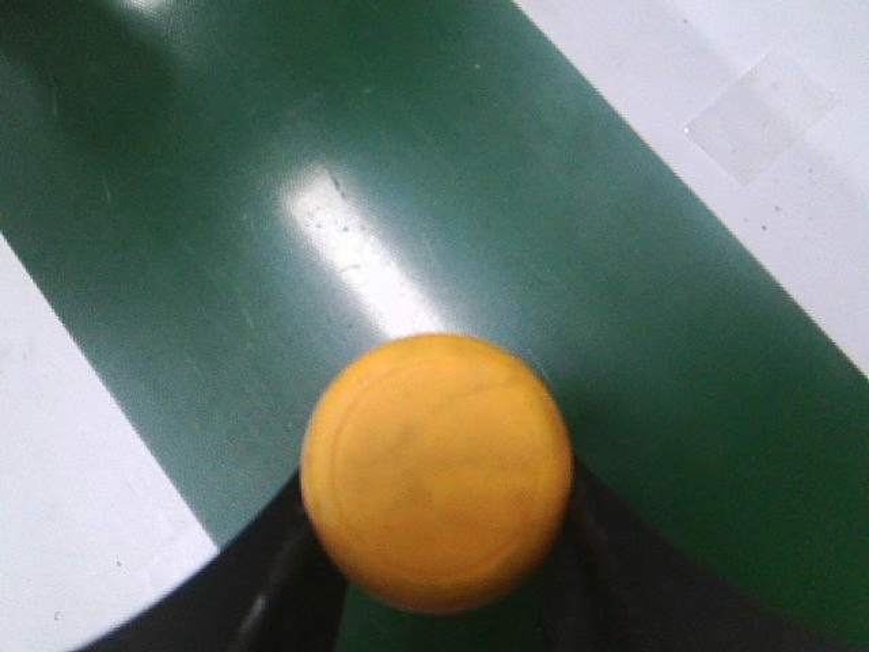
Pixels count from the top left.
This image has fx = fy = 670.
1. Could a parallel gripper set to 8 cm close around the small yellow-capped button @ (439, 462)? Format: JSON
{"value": true}
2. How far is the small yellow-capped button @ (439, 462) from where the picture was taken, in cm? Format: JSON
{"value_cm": 8.6}
